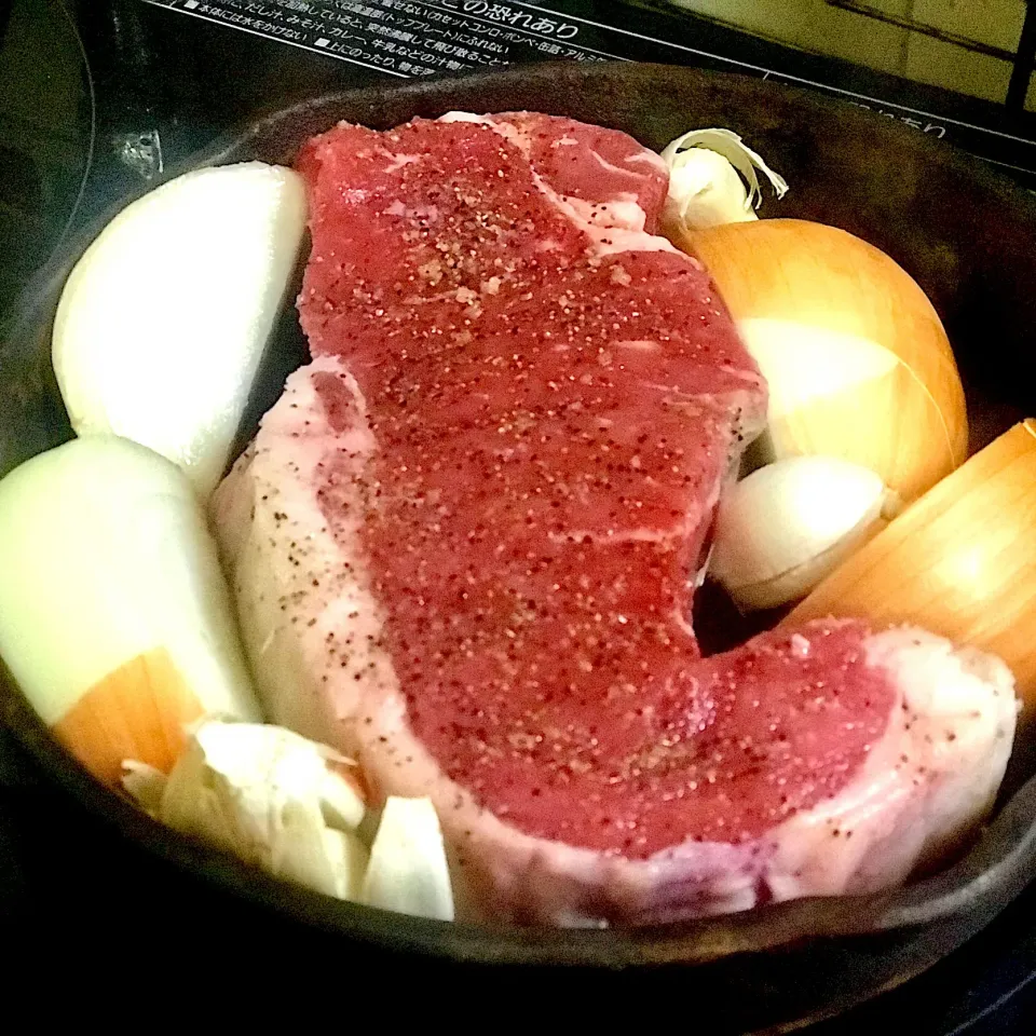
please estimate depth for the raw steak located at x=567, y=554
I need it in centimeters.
about 40.4 centimeters
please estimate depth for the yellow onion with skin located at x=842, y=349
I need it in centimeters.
about 45.7 centimeters
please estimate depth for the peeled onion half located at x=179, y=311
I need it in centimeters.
about 47.4 centimeters
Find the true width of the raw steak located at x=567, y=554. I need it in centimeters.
about 11.4 centimeters
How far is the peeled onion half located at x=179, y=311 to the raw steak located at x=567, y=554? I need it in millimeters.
about 127 millimeters
